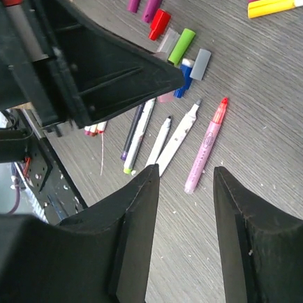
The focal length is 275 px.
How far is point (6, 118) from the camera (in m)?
0.578
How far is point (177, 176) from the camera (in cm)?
30.7
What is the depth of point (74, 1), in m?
0.432
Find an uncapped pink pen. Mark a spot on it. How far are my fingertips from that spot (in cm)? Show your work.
Where the fingertips would meet: pixel (185, 171), depth: about 14.9 cm
Uncapped pink pen: pixel (206, 148), depth: about 27.1 cm
Ahead = object depth - fingertip depth = 27.1 - 14.9 = 12.2 cm
Right of the fingertips: about 1.9 cm
Down from the fingertips: about -0.8 cm
Total distance = sqrt(ahead^2 + right^2 + down^2) = sqrt(12.2^2 + 1.9^2 + (-0.8)^2) = 12.4 cm
